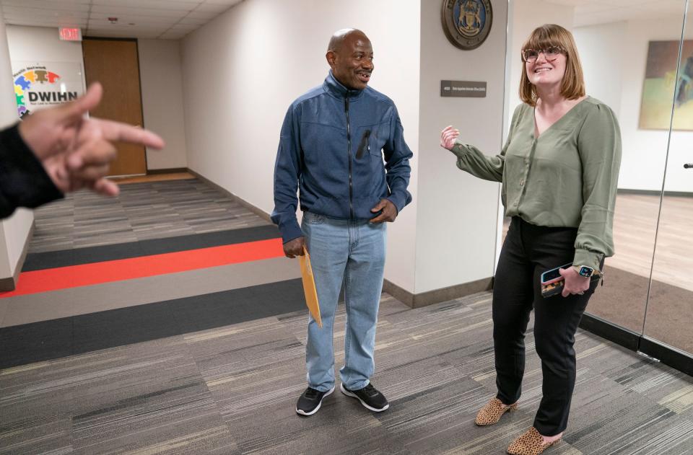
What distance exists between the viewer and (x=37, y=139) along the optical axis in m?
0.67

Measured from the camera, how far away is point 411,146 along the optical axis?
10.2 ft

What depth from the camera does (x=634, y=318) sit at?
9.70 feet

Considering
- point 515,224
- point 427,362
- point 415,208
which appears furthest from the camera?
point 415,208

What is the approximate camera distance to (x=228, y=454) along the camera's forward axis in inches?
74.5

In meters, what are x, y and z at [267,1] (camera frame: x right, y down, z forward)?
(-0.81, -2.33, 5.14)

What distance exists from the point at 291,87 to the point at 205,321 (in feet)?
8.37

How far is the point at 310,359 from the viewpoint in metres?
2.14

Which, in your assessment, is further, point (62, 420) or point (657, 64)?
point (657, 64)

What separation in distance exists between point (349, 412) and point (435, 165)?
5.44 ft

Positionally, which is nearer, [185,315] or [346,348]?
[346,348]

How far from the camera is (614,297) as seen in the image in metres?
3.23

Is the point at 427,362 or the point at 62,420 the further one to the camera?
the point at 427,362

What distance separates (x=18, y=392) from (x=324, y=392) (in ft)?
4.75

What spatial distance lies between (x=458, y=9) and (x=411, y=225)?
1334 millimetres

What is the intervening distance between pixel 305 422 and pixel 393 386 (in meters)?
0.48

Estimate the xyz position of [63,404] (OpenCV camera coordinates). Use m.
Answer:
(-1.26, 0.79, 2.24)

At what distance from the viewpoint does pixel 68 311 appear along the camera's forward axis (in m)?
3.30

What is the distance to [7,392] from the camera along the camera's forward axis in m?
2.34

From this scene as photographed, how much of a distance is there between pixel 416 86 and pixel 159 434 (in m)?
2.29

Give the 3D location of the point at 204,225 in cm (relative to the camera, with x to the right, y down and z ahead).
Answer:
(-161, -2, 571)

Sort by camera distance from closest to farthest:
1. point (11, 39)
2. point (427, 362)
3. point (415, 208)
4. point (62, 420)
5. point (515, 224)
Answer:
point (515, 224) → point (62, 420) → point (427, 362) → point (415, 208) → point (11, 39)

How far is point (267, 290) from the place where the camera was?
365 centimetres
